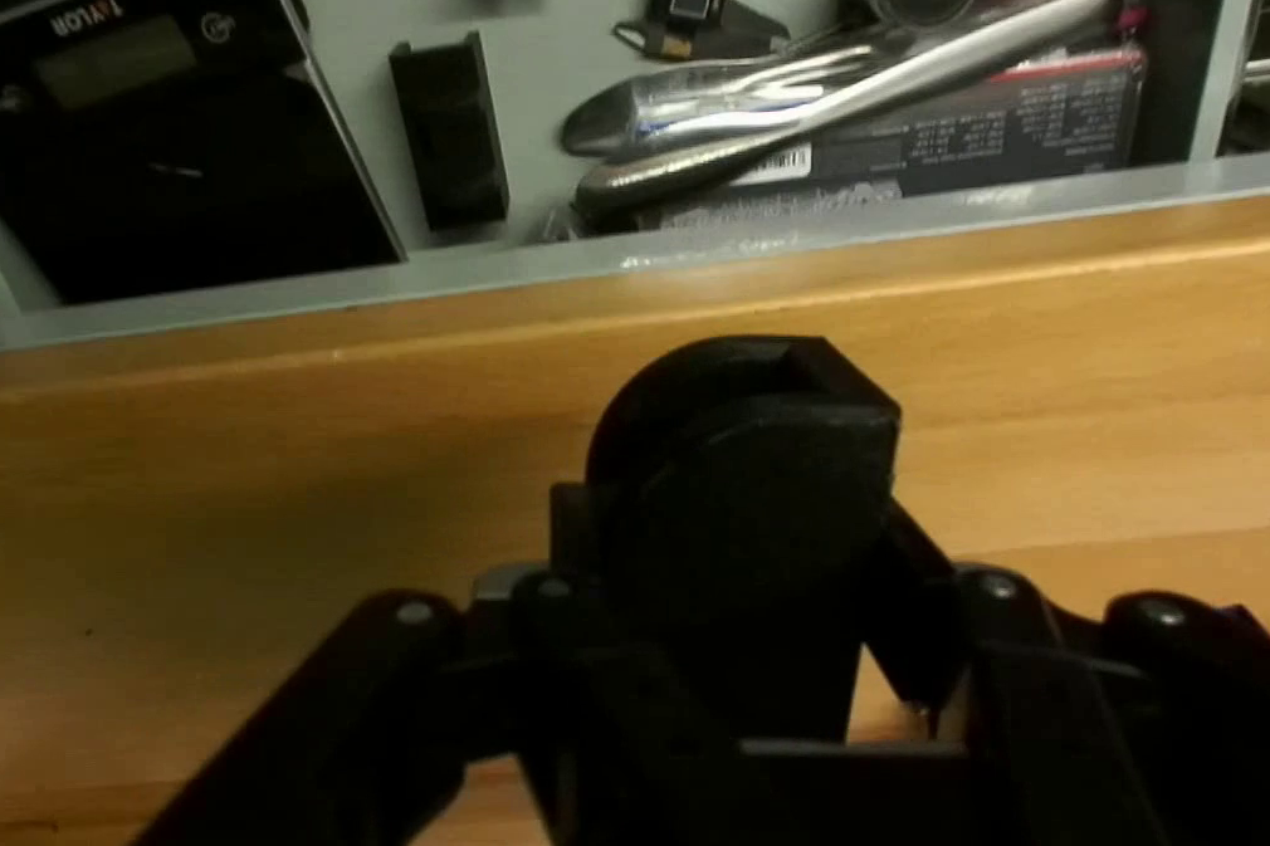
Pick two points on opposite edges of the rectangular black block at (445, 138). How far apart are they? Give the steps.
Physical size ~ 3.9 cm
Edge pixels: (409, 146), (497, 129)
Apparent size = sqrt((497 - 409)**2 + (146 - 129)**2) = 90 px
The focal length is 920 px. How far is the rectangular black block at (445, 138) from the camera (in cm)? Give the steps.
Depth = focal length * physical size / apparent size = 920 * 3.9 / 90 = 39.9 cm
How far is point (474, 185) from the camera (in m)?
0.413
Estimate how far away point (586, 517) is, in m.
0.149
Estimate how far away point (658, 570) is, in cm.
14.5
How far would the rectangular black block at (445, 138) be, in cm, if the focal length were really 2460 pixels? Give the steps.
Depth = focal length * physical size / apparent size = 2460 * 3.9 / 90 = 106.6 cm
